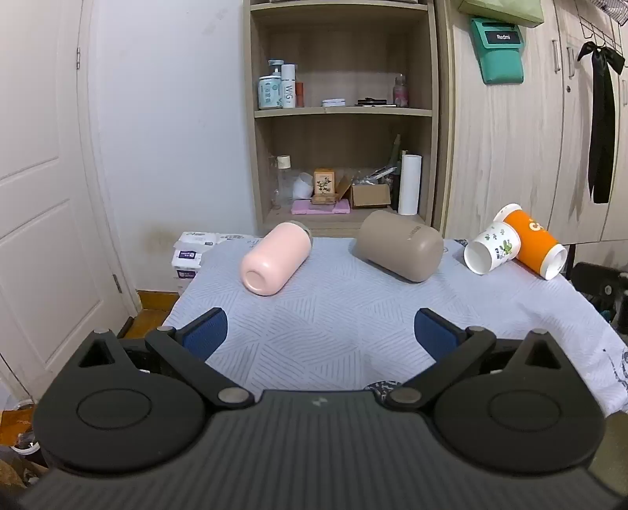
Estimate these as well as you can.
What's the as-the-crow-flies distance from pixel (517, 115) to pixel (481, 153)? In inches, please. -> 6.2 inches
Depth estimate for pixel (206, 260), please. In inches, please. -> 17.4 inches
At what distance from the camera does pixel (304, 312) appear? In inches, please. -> 12.9 inches
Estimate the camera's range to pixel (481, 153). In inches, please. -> 24.8 inches
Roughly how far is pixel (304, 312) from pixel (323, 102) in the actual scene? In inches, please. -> 25.5 inches
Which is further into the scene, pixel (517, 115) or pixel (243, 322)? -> pixel (517, 115)
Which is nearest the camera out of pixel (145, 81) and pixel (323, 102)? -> pixel (323, 102)
